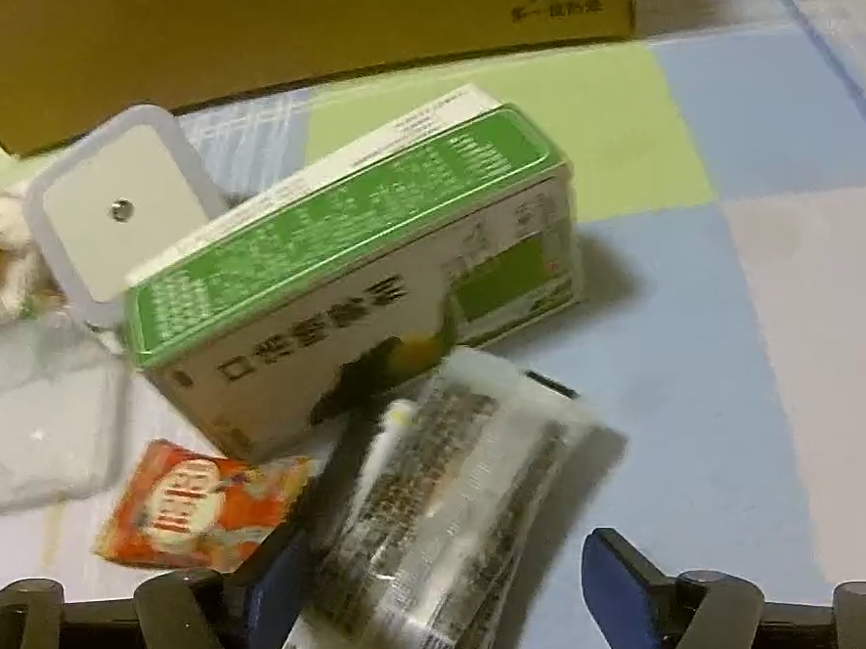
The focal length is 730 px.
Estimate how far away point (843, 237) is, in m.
0.206
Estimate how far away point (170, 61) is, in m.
0.294
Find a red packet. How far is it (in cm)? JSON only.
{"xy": [191, 509], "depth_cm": 18.2}
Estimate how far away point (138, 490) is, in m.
0.203
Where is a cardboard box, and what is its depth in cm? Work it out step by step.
Position in the image: (429, 236)
Edges: (149, 377), (570, 168)
Span in the image = √((570 - 149)² + (377 - 168)²) = 470 px
Physical span ≈ 11.4 cm
Depth = focal length × physical span / span in the image = 730 × 11.4 / 470 = 17.7 cm
